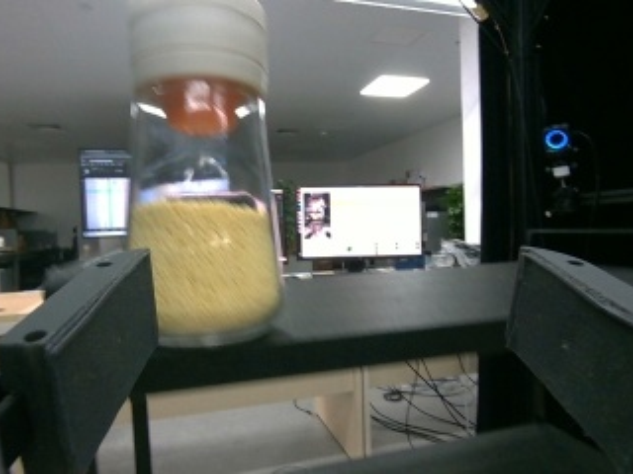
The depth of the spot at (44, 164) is 582.3 centimetres.
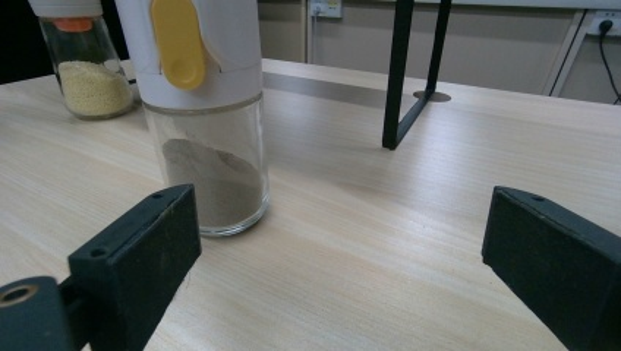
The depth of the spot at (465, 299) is 14.6 centimetres.
